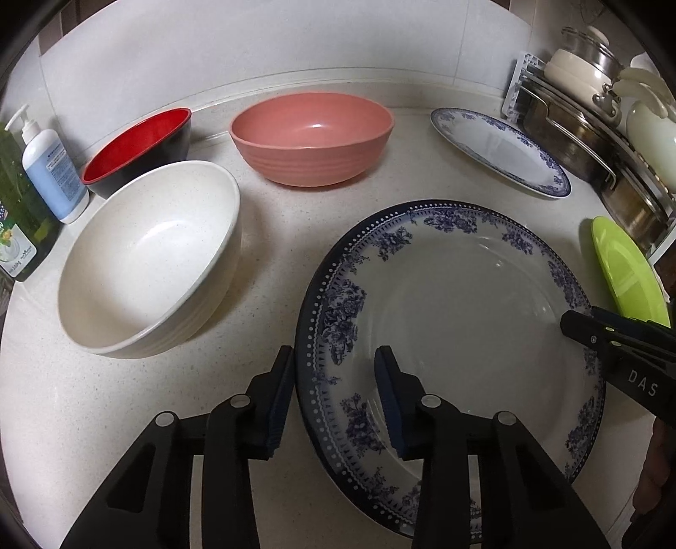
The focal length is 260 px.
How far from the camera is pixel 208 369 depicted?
11.9 cm

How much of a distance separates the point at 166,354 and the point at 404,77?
1.356ft

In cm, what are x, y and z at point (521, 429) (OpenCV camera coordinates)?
(5.8, 4.4, 5.6)

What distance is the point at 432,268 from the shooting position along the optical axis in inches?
6.02

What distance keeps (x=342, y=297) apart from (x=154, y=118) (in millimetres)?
266

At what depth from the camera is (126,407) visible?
102 mm

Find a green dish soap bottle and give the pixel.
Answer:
(17, 220)

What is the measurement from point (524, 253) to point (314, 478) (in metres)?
0.198

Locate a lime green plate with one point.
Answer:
(625,270)

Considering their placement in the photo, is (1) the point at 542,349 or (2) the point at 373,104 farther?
(2) the point at 373,104

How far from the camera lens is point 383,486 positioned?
0.083 m

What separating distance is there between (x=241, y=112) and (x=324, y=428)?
230 mm

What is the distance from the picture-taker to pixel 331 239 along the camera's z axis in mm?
165

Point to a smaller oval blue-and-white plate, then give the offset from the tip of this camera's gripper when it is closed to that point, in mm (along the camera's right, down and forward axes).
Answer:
(503,148), offset (233, -226, 136)

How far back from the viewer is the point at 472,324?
13.5 cm

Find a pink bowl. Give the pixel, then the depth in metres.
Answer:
(313,135), 0.208 metres

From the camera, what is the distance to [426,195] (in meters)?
0.193

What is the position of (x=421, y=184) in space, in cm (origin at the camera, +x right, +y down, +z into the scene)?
(7.4, -8.7, 20.1)

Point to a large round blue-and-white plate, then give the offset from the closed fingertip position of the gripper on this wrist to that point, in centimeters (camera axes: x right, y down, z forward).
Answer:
(465,321), offset (7.5, -1.5, 0.5)

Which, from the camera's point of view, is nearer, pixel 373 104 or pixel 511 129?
pixel 373 104

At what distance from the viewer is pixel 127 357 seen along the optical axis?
82 millimetres

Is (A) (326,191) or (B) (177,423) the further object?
(A) (326,191)

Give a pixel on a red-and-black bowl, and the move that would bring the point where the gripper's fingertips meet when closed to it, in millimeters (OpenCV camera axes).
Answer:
(140, 148), offset (-203, -179, 54)
